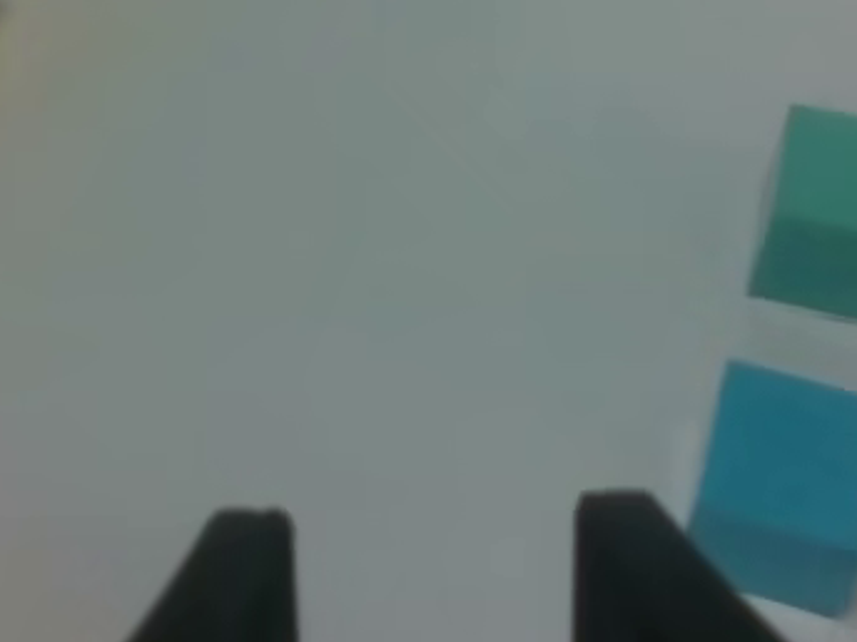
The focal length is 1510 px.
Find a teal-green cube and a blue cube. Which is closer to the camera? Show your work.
Teal-green cube: pixel (855, 177), depth ≈ 39.2 cm
Blue cube: pixel (783, 521), depth ≈ 33.2 cm
Comparison: 33.2 < 39.2
Closer: blue cube
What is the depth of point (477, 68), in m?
0.465
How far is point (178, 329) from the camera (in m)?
0.403
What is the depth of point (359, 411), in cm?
38.8
